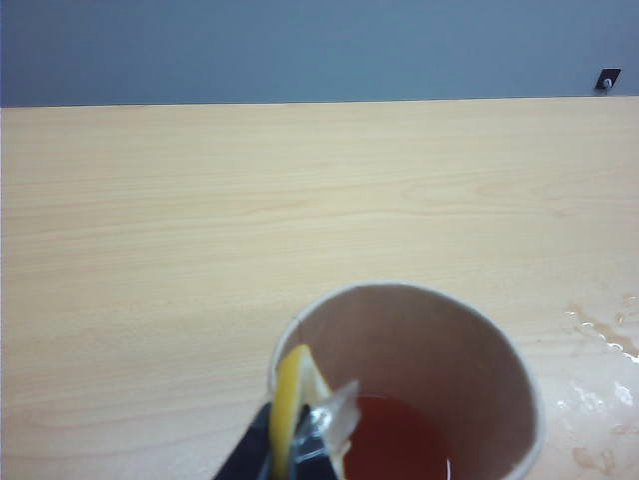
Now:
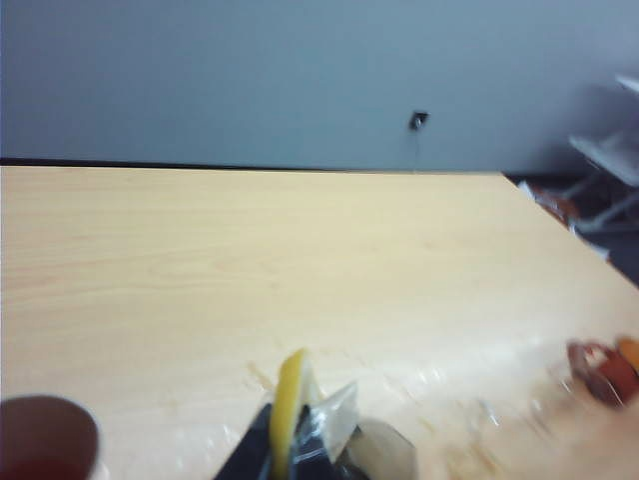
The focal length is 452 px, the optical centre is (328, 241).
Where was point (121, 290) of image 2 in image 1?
[379, 215]
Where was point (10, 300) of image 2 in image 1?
[266, 221]
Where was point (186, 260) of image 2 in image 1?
[441, 186]
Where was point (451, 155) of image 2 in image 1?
out of view
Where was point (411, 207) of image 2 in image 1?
out of view
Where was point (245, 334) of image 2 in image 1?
[549, 269]
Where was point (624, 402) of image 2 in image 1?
out of view
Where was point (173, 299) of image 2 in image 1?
[442, 226]
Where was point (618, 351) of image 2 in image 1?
out of view
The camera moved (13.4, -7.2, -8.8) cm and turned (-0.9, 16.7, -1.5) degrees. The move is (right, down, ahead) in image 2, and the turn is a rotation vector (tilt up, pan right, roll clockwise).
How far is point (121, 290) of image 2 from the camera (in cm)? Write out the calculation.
In image 1: (379, 215)
Lens distortion: small
With the camera's turn undone = (379, 215) rotated by (0.9, -16.7, 1.5) degrees = (247, 207)
Parallax in x = 247 - 121 = 126 px
Pixels from centre = 247 - 328 = -81 px
Depth = (focal length * move right - pixels from centre * move ahead) / parallax = (452 * 13.4 - (-81) * (-8.8)) / 126 = (6056.8 - 712.8) / 126 = 5344 / 126 = 42.4 cm
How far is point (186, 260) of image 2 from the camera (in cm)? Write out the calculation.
In image 1: (441, 186)
Lens distortion: small
With the camera's turn undone = (441, 186) rotated by (0.9, -16.7, 1.5) degrees = (309, 182)
Parallax in x = 309 - 186 = 123 px
Pixels from centre = 309 - 328 = -19 px
Depth = (focal length * move right - pixels from centre * move ahead) / parallax = (452 * 13.4 - (-19) * (-8.8)) / 123 = (6056.8 - 167.2) / 123 = 5889.6 / 123 = 47.9 cm
